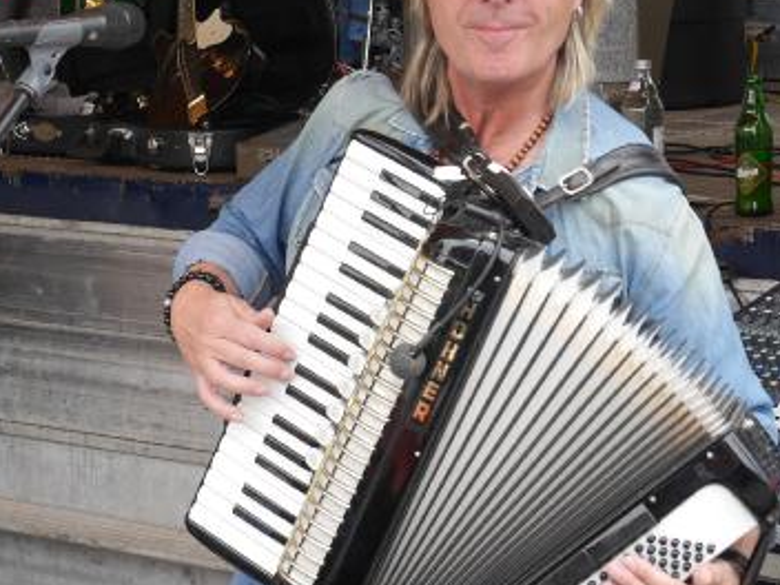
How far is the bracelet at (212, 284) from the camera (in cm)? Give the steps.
Edges: (163, 325), (224, 279)
Physical span ≈ 7.3 cm
Span in pixels = √((224 − 163)² + (325 − 279)²) = 76 px
Focal length ≈ 2560 px
Depth = focal length × physical span ÷ span in pixels = 2560 × 7.3 ÷ 76 = 245.9 cm
